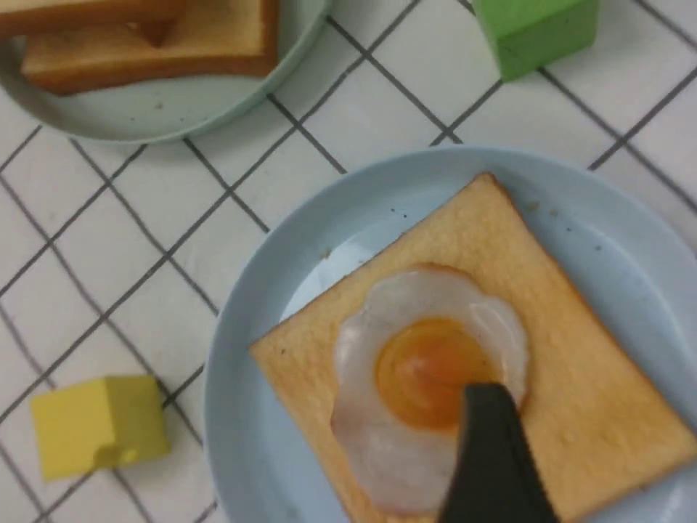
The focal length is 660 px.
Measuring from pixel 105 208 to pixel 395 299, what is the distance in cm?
14.7

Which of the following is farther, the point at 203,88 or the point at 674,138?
the point at 203,88

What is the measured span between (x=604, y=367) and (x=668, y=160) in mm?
77

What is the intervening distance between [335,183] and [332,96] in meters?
0.043

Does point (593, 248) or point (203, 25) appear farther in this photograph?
point (203, 25)

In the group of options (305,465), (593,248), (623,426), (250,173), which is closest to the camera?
(623,426)

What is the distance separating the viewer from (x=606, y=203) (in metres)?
0.225

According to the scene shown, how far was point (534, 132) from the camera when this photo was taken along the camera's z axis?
0.246 meters

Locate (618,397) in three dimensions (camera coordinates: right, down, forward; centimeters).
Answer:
(8.8, 4.4, 21.4)

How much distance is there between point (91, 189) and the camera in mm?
301

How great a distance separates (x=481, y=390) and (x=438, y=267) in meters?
0.123

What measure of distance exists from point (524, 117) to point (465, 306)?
77 mm

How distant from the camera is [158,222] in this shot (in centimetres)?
28.9

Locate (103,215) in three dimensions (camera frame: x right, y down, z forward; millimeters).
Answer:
(-110, -21, 298)

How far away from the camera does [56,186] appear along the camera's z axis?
30.7cm

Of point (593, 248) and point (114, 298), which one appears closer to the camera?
point (593, 248)

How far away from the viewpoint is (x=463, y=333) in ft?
0.733

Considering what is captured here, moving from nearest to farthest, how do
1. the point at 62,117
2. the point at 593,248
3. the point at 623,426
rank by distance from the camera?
the point at 623,426 → the point at 593,248 → the point at 62,117

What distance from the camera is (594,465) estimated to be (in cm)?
21.5

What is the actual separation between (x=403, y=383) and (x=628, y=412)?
0.240 feet

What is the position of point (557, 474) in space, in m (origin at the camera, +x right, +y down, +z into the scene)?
(0.069, 0.071, 0.218)

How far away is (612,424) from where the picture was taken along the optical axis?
0.702 feet

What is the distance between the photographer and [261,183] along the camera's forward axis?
27.6 centimetres
